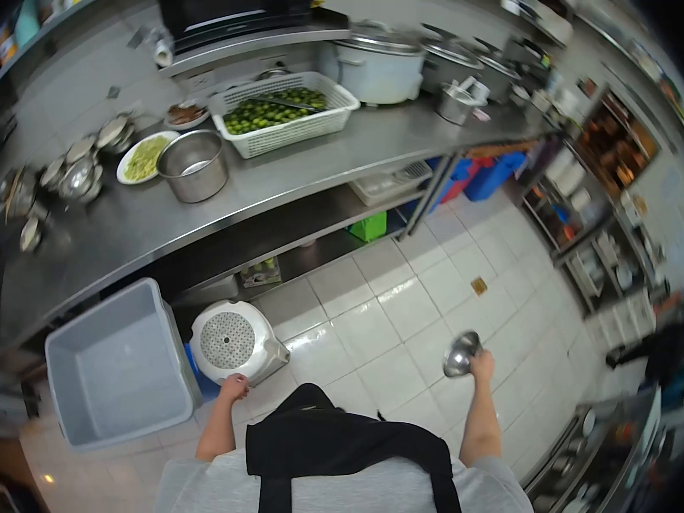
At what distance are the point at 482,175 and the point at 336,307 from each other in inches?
51.02

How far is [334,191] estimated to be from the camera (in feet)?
3.66

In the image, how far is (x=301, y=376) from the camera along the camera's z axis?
1.17 m

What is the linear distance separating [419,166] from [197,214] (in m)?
0.99

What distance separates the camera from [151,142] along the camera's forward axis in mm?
671

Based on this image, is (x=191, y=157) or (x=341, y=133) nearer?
(x=191, y=157)

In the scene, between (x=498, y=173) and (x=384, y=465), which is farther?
(x=498, y=173)

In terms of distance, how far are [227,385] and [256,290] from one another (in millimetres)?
730

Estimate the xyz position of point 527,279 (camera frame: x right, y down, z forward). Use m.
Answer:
(1.338, 0.152, 1.536)

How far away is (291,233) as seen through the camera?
101.1cm

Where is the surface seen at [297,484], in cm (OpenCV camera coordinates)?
(-3.6, 20.3, 16.7)

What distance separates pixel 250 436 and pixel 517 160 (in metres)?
2.03

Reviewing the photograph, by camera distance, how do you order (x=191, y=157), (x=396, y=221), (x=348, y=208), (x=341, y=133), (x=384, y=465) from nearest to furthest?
1. (x=384, y=465)
2. (x=191, y=157)
3. (x=341, y=133)
4. (x=348, y=208)
5. (x=396, y=221)

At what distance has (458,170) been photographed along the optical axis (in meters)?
1.19

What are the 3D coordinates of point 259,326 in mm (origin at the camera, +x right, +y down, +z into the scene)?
(-292, 248, 877)

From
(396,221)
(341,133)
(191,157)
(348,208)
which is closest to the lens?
(191,157)

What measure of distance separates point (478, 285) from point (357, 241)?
86.2cm

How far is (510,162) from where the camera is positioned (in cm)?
144.6

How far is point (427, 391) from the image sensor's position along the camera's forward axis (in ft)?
3.97

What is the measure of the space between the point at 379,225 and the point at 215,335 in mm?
965

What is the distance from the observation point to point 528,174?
5.158ft

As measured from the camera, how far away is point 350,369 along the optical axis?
3.992ft

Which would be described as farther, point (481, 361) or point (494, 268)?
point (494, 268)
